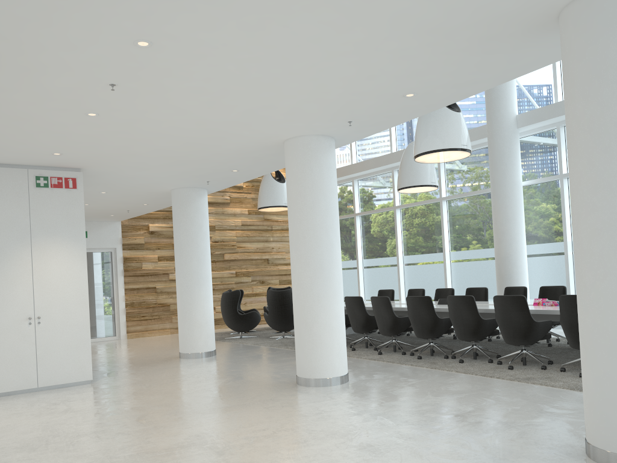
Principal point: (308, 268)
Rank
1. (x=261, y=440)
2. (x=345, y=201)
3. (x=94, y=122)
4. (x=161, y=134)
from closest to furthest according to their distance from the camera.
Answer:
(x=261, y=440) → (x=94, y=122) → (x=161, y=134) → (x=345, y=201)

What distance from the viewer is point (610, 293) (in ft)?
11.3

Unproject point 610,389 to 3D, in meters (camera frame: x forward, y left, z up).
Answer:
(3.46, -1.96, -0.79)

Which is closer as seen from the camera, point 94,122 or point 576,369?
point 94,122

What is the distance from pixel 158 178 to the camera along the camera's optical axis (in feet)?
28.6

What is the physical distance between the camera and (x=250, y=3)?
340cm

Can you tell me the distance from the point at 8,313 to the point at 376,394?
16.3 feet

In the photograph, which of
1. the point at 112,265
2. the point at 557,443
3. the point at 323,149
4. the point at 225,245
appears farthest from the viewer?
the point at 225,245

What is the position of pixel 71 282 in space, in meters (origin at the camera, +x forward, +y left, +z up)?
(7.57, 3.36, -0.20)

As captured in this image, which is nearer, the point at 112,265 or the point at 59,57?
the point at 59,57

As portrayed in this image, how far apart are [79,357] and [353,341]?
522 centimetres

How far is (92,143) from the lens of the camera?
21.1 ft

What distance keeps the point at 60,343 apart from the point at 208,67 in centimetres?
487

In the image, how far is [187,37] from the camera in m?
3.81

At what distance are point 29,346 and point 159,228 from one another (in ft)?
25.1

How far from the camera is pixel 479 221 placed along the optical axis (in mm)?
12973

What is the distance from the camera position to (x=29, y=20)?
3.44 metres

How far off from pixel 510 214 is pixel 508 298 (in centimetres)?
503

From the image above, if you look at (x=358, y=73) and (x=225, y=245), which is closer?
(x=358, y=73)

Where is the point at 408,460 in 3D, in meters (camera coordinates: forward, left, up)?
(3.82, -0.71, -1.37)

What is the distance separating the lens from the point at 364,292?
16177 millimetres

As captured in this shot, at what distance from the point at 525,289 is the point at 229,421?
6488 mm

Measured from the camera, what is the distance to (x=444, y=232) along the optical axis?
13.6 m
